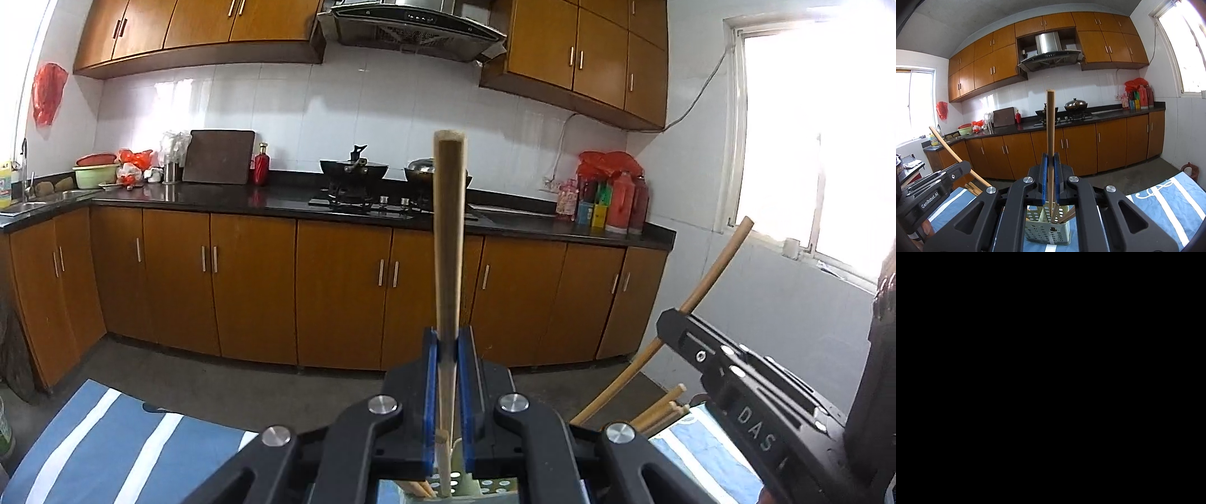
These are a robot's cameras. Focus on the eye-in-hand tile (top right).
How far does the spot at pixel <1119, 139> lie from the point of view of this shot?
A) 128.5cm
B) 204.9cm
A
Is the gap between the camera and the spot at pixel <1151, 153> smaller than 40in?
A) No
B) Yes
A
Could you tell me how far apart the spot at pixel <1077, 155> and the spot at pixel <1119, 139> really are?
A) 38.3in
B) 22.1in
B
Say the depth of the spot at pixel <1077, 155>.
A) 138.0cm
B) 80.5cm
A
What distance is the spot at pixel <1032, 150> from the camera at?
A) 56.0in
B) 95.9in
A
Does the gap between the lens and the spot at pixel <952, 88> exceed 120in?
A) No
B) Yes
A
